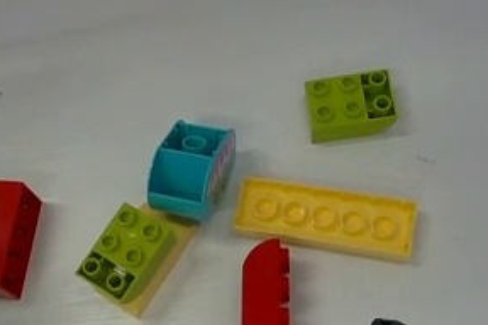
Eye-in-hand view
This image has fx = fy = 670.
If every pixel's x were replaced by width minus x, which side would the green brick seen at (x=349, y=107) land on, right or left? left
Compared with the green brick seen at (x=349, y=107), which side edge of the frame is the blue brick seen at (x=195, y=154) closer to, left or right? left
